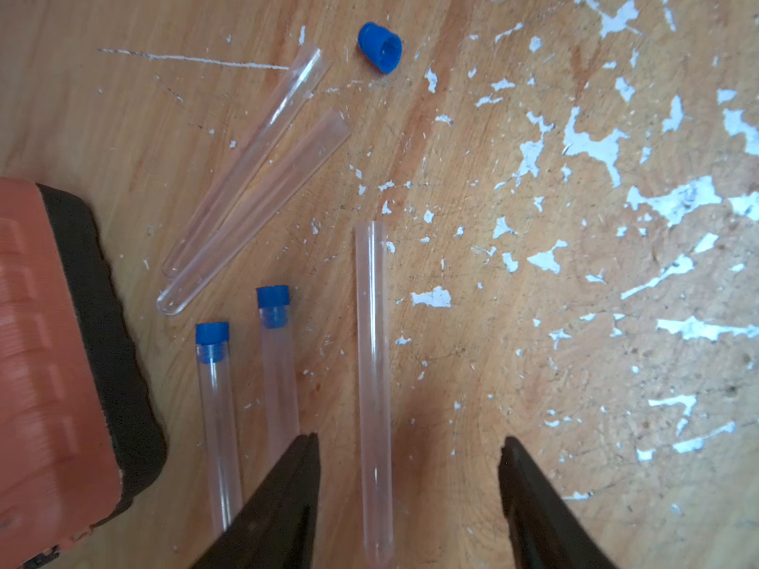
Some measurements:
Along the direction of approach, how far does the blue stopper at <379, 44> lie ahead of the tips? Give it in millimeters. Answer: 124 mm
Verify: TCP axis passes within 41 mm of the test tube at <273, 297>. Reply YES or NO. Answer: NO
For alignment with the blue stopper at <379, 44>, how should the TCP move across and up or down in its own frame? Give it in millimeters. Answer: left 16 mm / up 109 mm
